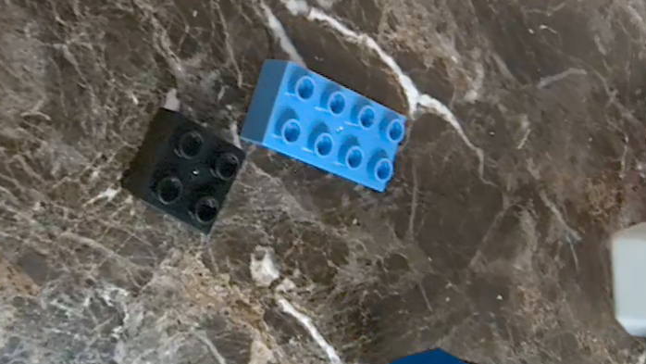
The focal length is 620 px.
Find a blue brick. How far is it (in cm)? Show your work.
Pixel: (311, 120)
Opposite edges: (311, 164), (340, 86)
Span in the image = √((340 − 311)² + (164 − 86)²) = 83 px
True span ≈ 3.1 cm
Depth = focal length × true span ÷ span in the image = 620 × 3.1 ÷ 83 = 23.2 cm
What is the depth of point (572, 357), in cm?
37.0
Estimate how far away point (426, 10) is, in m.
0.291
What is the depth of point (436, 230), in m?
0.307
